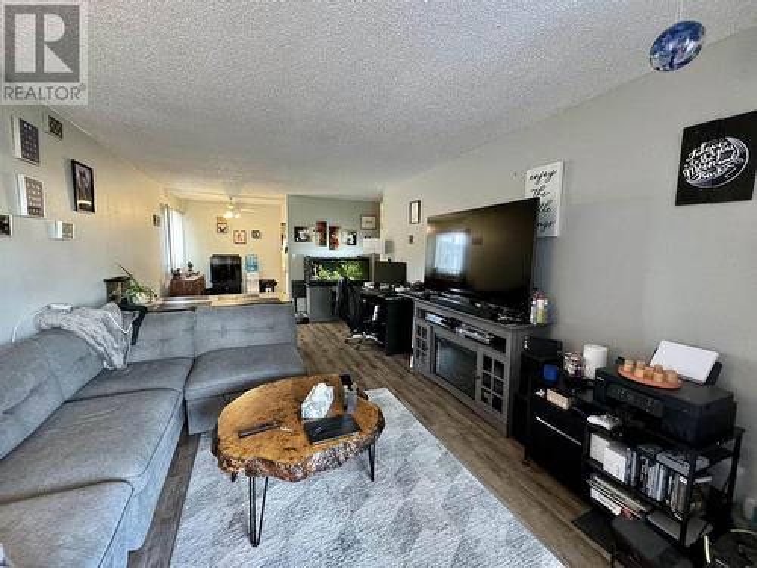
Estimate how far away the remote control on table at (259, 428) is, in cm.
156.6
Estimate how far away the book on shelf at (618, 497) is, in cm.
156.0
